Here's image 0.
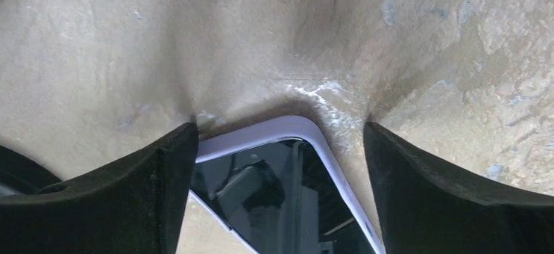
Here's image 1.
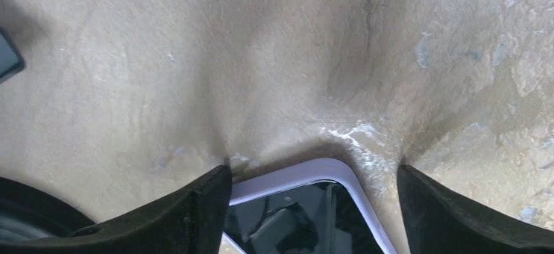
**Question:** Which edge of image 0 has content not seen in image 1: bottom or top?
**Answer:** Bottom

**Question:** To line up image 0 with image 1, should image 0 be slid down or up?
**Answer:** Down

